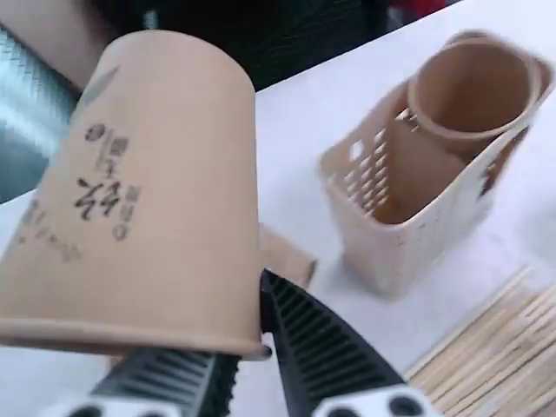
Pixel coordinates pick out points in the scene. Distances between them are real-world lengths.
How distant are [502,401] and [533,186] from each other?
0.606 ft

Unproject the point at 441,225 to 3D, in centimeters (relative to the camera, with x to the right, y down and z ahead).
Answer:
(11.9, 1.5, 27.4)

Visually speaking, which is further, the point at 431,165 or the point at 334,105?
the point at 334,105

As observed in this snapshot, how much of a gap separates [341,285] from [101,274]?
27.7 cm

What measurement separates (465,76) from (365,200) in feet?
0.39

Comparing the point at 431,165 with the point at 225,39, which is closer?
the point at 431,165

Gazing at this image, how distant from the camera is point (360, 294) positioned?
353 millimetres

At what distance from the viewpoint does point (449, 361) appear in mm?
315

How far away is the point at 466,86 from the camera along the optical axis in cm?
27.1

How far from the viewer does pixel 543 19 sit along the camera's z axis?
1.360 ft

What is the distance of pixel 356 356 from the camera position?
0.384ft

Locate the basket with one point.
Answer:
(409,225)

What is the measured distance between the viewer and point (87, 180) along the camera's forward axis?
0.421 feet

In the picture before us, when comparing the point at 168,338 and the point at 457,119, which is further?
the point at 457,119

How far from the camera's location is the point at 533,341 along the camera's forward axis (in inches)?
12.14

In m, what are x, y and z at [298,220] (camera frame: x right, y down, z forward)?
(0.030, 0.017, 0.399)

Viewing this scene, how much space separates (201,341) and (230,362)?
0.01m

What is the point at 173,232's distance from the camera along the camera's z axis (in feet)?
0.41
